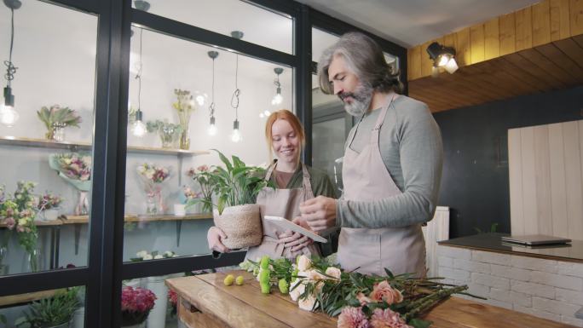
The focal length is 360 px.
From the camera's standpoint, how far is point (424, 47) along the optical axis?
3816mm

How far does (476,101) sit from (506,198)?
132 centimetres

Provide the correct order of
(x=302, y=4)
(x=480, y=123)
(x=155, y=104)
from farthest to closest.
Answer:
(x=480, y=123) > (x=302, y=4) > (x=155, y=104)

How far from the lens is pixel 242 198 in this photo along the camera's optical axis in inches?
55.6

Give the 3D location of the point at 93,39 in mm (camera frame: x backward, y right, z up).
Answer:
(-2111, -1156, 726)

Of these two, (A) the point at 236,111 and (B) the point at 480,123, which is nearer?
(A) the point at 236,111

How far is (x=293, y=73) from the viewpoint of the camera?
3.04 meters

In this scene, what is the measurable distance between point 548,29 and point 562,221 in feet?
6.26

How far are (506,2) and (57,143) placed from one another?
347 cm

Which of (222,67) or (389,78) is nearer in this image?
(389,78)

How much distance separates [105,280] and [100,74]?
3.83 ft

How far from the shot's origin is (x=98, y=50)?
208 cm

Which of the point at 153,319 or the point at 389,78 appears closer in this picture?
the point at 389,78

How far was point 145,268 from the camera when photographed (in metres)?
2.19

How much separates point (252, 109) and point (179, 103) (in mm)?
600

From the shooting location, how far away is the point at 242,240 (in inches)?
55.7

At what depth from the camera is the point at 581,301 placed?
1.87 metres

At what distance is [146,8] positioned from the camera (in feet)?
7.55

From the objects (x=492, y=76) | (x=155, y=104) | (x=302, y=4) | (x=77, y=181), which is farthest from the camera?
(x=492, y=76)

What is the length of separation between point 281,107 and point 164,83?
96 centimetres

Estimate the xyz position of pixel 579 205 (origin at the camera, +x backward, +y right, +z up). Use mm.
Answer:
(-3494, 2777, -403)

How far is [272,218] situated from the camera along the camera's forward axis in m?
1.03

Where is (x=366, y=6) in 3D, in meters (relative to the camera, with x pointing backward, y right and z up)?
(-3.06, 0.64, 1.33)
